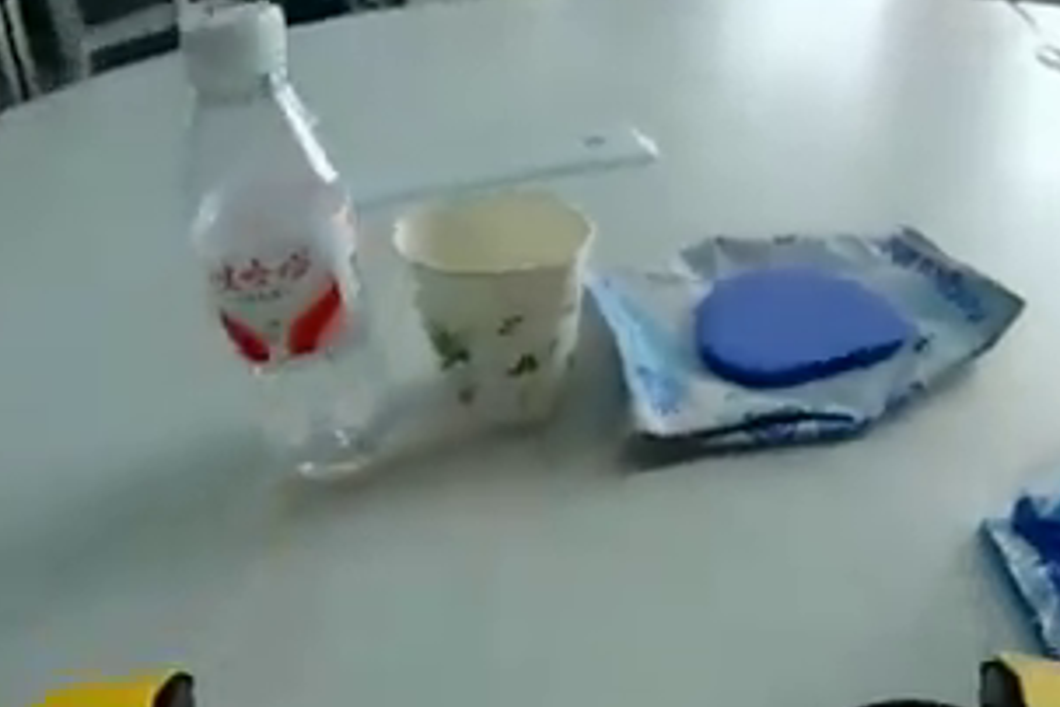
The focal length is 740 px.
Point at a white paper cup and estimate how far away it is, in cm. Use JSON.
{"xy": [512, 295], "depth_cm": 25.5}
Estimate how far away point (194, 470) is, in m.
0.288
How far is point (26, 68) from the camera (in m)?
2.539
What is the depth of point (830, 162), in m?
0.500
